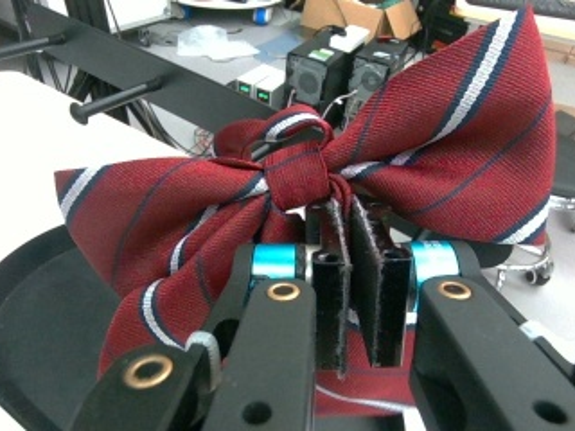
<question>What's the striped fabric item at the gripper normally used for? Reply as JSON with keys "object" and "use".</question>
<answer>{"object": "bow tie", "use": "worn around the neck as formal wear"}</answer>
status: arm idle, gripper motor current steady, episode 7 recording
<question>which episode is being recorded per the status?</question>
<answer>Episode 7</answer>
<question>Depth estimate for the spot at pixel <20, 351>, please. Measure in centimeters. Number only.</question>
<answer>26.0</answer>
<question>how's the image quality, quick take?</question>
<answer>Well lit, a bit soft and low-res</answer>
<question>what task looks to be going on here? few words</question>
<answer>Gripper handling a bow tie</answer>
